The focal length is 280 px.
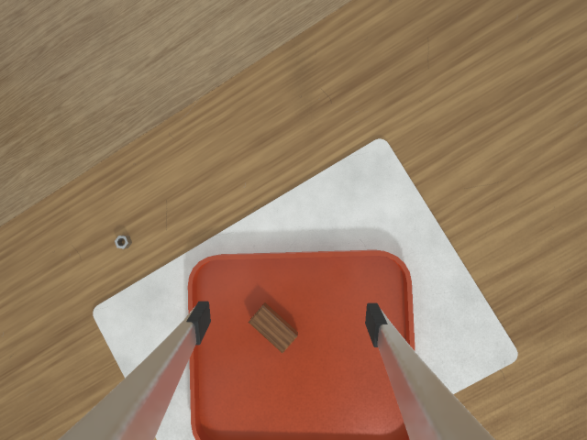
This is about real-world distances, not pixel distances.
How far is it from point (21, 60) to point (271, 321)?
5.277ft

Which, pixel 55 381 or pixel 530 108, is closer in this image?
pixel 530 108

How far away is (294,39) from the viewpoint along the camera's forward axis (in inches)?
11.06

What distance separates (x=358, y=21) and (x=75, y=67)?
4.405 feet

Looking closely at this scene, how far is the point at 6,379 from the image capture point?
0.30 meters

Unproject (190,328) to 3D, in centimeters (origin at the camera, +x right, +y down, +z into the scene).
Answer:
(-5.7, 6.0, 15.4)

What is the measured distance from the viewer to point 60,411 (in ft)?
0.95

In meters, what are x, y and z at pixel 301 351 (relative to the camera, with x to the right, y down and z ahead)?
(0.008, 0.127, 0.266)

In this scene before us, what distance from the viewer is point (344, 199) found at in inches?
10.62

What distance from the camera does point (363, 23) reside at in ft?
0.91

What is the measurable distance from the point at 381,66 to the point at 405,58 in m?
0.03

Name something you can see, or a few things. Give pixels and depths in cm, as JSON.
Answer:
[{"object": "block", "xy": [273, 327], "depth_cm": 25.6}, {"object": "tray", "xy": [318, 362], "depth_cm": 26.4}, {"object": "nut", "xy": [120, 244], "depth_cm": 28.6}]

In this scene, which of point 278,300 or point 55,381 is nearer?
point 278,300

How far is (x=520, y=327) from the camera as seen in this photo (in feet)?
0.84

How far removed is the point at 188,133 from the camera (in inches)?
11.31

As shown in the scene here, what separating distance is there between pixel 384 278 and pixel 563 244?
6.56 inches

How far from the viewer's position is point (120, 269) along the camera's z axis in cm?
28.9
